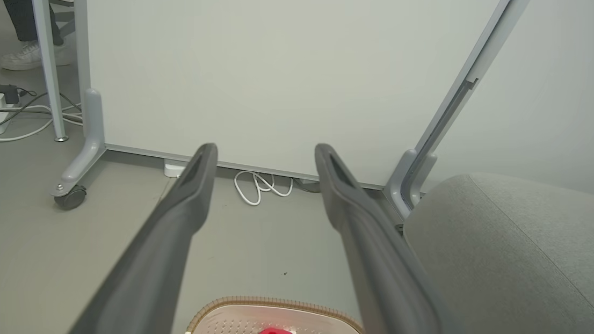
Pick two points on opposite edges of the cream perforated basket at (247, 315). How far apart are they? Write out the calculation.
Actual size ≈ 23.6 cm
Edge pixels: (195, 315), (346, 315)
Size in the image = 346 − 195 = 151 px
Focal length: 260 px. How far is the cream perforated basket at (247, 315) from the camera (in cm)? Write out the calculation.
Distance from the camera = focal length × actual size ÷ size in the image = 260 × 23.6 ÷ 151 = 40.6 cm
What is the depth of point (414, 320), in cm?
4.6
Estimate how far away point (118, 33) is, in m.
0.60
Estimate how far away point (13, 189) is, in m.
0.63
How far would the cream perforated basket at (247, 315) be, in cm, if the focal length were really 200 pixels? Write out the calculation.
Distance from the camera = focal length × actual size ÷ size in the image = 200 × 23.6 ÷ 151 = 31.3 cm
